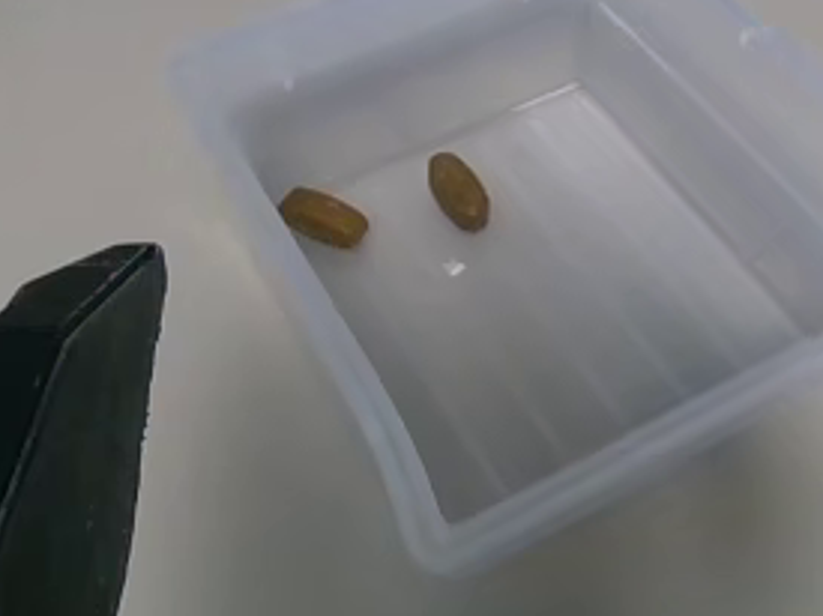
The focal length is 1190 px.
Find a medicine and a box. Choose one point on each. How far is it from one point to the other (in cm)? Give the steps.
Medicine: pixel (456, 189), depth: about 23.0 cm
Box: pixel (519, 219), depth: about 23.8 cm
Gap across the image: about 1.4 cm
Depth gap = 23.8 - 23.0 = 0.8 cm
Total distance = sqrt(gap across the image^2 + depth gap^2) = sqrt(1.4^2 + 0.8^2) = 1.6 cm
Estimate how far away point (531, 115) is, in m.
0.256
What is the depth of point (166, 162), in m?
0.248
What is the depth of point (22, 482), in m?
0.084
